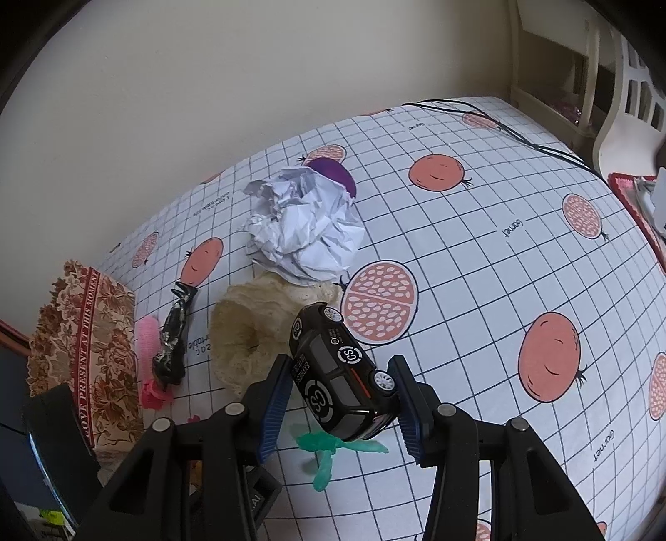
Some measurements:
Query: Is the spot at (480, 264) nearer than 0.44 m to the camera or not? Return a boolean.
Result: True
Query: Is the spot at (204, 435) nearer than 0.025 m to the camera or not? Return a boolean.
Result: False
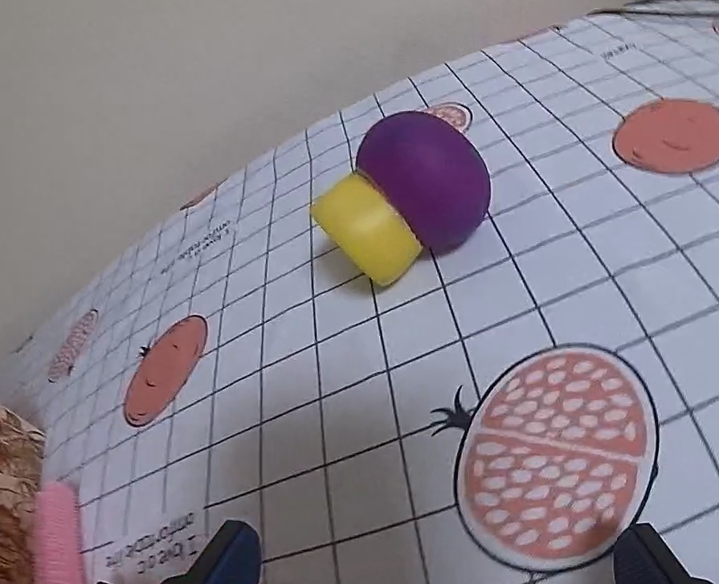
Query: Is the spot at (75, 69) nearer than 0.2 m to the camera or not? Return a boolean.
Result: False
Query: Is the spot at (661, 426) nearer than 0.2 m to the camera or not? Return a boolean.
Result: True
